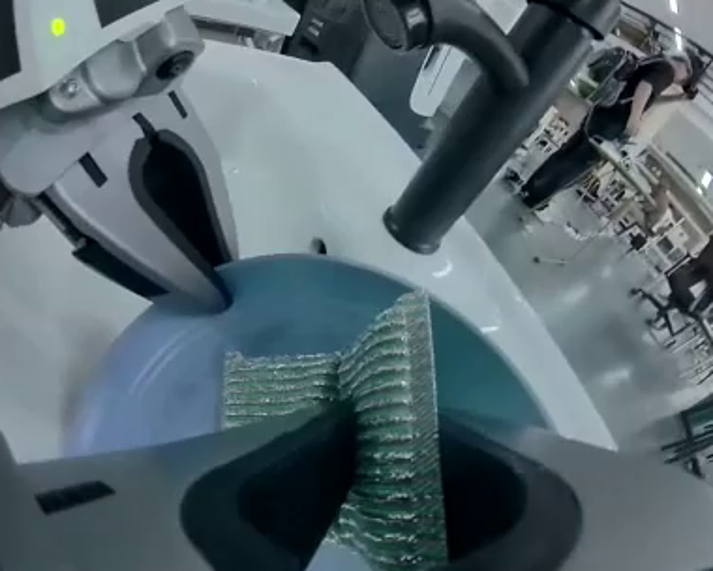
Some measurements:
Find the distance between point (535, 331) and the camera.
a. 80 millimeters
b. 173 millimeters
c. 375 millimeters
b.

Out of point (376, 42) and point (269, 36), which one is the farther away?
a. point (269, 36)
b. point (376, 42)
b.

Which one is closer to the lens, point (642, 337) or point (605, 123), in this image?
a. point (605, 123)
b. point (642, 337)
a.

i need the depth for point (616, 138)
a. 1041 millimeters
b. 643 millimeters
a.

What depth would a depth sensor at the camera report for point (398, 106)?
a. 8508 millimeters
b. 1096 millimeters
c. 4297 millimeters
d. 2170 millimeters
b.

